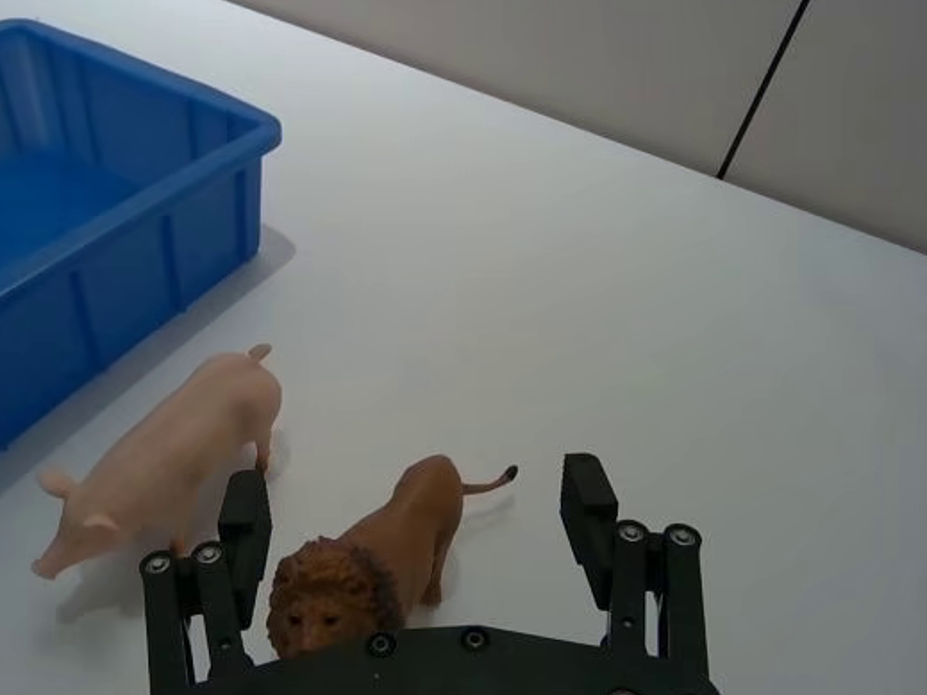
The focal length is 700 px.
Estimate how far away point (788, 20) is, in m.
0.44
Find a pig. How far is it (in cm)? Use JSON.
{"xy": [168, 465], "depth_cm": 21.2}
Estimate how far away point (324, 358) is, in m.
0.31
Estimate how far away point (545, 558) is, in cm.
25.5
